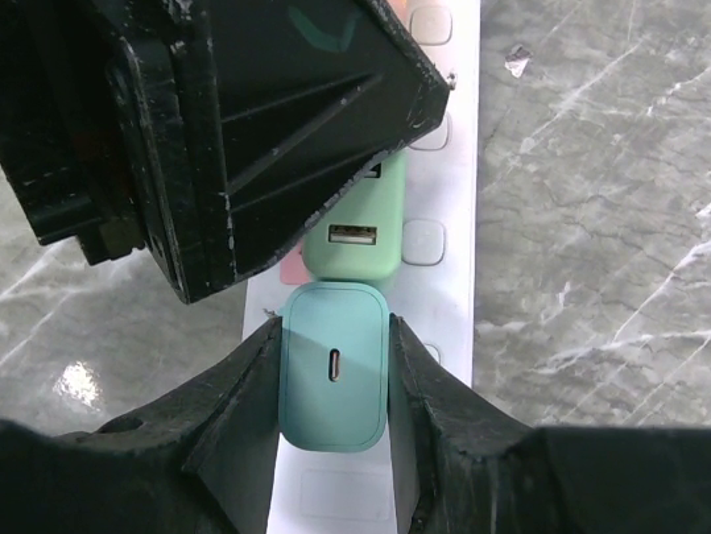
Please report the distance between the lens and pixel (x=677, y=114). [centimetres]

about 21.4 centimetres

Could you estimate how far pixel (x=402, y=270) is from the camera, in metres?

about 0.176 metres

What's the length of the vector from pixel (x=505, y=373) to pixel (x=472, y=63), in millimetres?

about 116 millimetres

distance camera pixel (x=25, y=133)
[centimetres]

about 7.5 centimetres

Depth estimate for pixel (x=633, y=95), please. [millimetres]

about 216 millimetres

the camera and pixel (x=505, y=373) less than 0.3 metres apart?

yep

